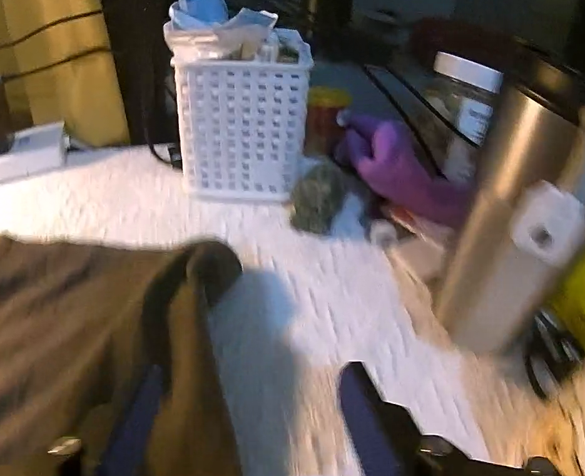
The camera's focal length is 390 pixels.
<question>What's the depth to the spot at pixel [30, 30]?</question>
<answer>Somewhere near 10.6 in.</answer>
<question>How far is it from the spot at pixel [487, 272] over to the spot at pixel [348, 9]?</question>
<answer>Around 20.5 in, point to point.</answer>
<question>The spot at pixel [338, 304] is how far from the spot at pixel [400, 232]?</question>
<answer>Approximately 3.2 in.</answer>
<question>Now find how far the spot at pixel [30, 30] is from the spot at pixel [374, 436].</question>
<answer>16.1 in or so.</answer>
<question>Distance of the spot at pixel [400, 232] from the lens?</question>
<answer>It's about 11.0 in away.</answer>
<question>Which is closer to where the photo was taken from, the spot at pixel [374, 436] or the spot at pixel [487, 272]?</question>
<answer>Should be the spot at pixel [374, 436].</answer>
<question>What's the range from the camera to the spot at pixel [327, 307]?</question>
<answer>The spot at pixel [327, 307] sits about 9.1 in away.</answer>
